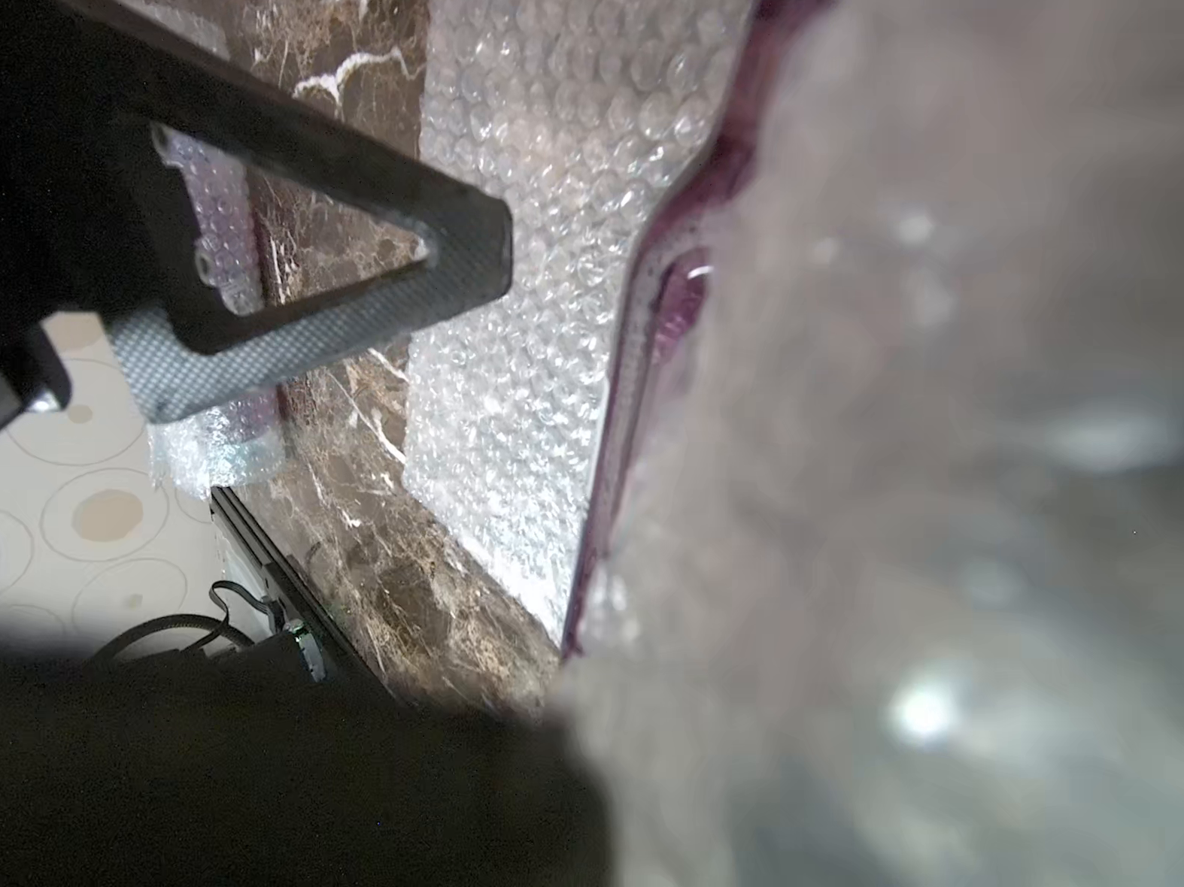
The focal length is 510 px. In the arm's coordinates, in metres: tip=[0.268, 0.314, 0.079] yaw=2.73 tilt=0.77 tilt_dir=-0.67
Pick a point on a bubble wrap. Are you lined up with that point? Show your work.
Bubble wrap: at (575, 80)
Going straight down, the gripper lands at: (730, 574)
Gap right in the picture ≈ -0.057 m
Gap up in the picture ≈ 0.125 m
Picture right, in the arm's axes = (cos(yaw), sin(yaw)) = (cos(2.73), sin(2.73)) = (-0.916, 0.400)
Picture up, in the arm's axes = (-sin(yaw), cos(yaw)) = (-0.400, -0.916)
Move = gap right × picture right + gap up × picture up = -0.057 × (-0.916, 0.400) + 0.125 × (-0.400, -0.916) = (0.002, -0.137) m
Goal = tip + move = (0.268, 0.314) + (0.002, -0.137) = (0.270, 0.177) m
Length of the move = √(0.002² + (-0.137)²) = 0.137 m
Lined up (within 0.02 m)? 0.137 ≥ 0.02, so no
